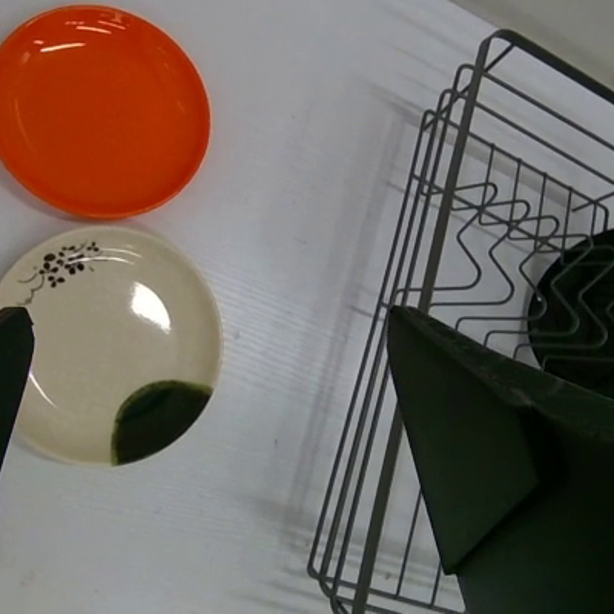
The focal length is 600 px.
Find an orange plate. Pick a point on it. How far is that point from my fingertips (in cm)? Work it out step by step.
Where the fingertips would meet: at (204, 320), depth ≈ 14.9 cm
Orange plate: at (97, 108), depth ≈ 41.5 cm
Forward = object depth - fingertip depth = 41.5 - 14.9 = 26.6 cm
Right of the fingertips ≈ -8.4 cm
Down from the fingertips ≈ -11.7 cm
Total distance = √(forward² + right² + down²) = √(26.6² + (-8.4)² + (-11.7)²) = 30.2 cm
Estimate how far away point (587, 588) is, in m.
0.071
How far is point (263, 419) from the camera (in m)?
0.421
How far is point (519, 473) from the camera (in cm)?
8.3
